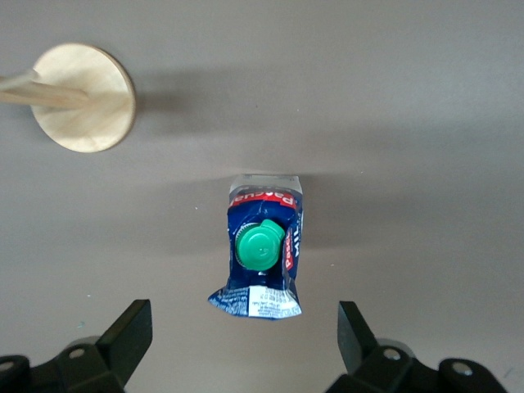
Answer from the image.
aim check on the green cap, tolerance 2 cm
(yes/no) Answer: No
